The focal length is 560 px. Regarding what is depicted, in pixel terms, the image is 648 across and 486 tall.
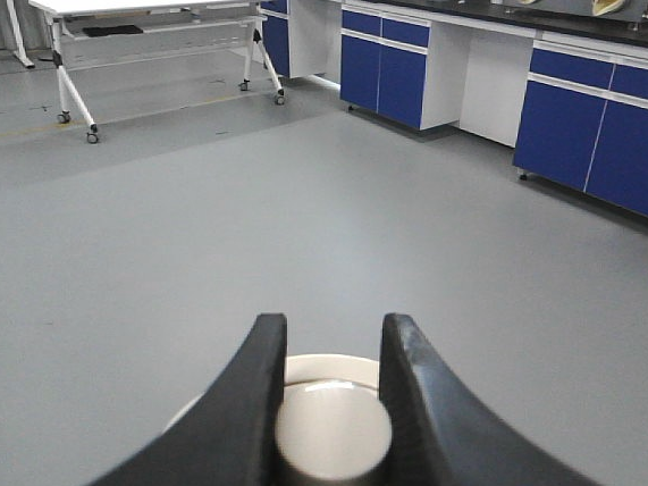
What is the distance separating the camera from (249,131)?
3390 mm

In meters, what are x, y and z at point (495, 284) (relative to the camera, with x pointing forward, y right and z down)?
(1.994, 0.606, 0.146)

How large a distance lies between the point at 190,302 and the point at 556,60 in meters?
1.82

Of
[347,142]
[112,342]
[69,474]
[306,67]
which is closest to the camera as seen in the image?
[69,474]

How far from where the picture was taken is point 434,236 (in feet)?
7.52

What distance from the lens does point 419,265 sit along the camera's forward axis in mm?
2106

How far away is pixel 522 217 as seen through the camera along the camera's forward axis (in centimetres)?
244.4

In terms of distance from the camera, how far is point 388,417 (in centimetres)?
9.8

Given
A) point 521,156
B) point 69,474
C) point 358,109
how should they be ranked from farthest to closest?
1. point 358,109
2. point 521,156
3. point 69,474

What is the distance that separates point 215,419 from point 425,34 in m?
3.15

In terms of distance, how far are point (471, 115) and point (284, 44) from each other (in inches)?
61.61

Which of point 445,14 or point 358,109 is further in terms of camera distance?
point 358,109

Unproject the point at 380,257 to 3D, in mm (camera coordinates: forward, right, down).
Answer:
(2153, 217, 53)

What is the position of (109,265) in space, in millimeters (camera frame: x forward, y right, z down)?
(2104, -791, 80)

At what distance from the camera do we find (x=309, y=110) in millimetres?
3742

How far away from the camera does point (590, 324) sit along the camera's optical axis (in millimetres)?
1802

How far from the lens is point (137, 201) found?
8.441ft

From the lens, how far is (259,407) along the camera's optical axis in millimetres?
86

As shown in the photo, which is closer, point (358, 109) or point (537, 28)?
point (537, 28)

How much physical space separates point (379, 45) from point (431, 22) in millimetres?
435

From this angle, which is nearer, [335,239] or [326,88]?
[335,239]

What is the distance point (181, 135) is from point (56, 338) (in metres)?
1.83

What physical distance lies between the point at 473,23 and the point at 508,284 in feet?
4.61
